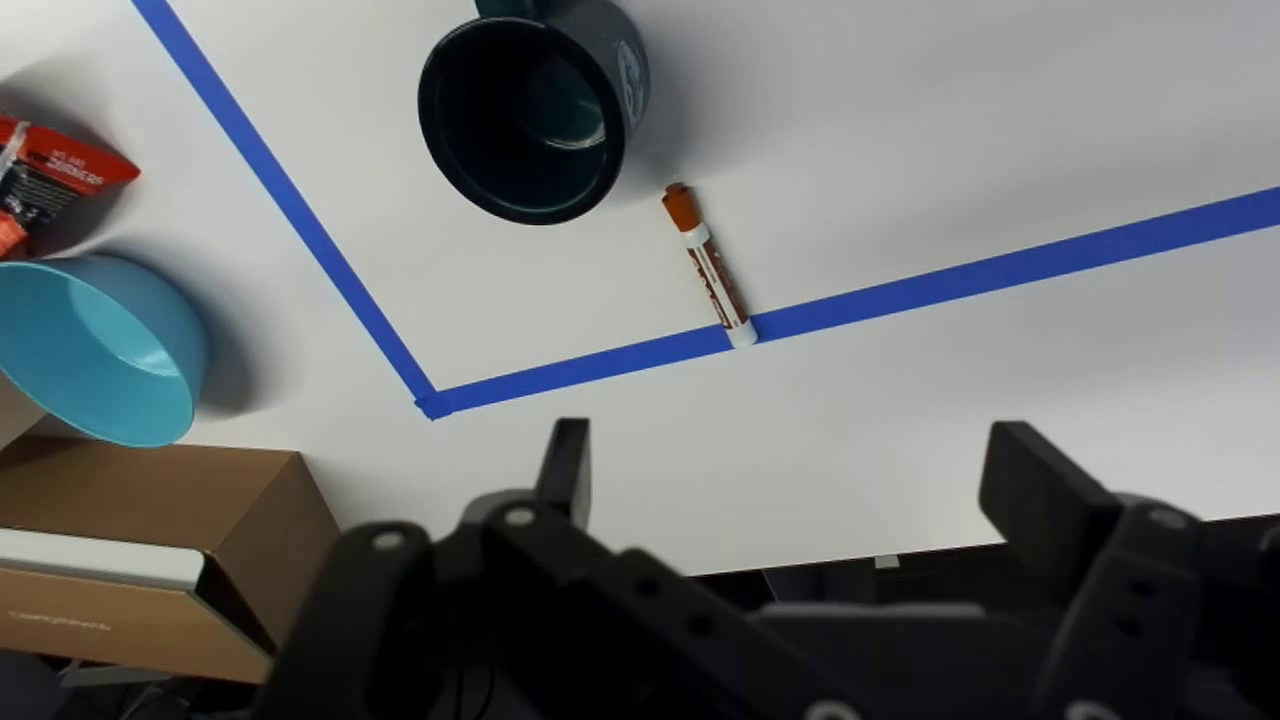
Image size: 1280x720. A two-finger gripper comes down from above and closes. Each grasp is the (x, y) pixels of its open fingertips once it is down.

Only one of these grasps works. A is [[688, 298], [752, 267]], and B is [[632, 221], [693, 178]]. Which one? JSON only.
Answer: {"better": "A", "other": "off_balance"}

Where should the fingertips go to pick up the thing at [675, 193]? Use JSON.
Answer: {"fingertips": [[688, 276], [740, 261]]}

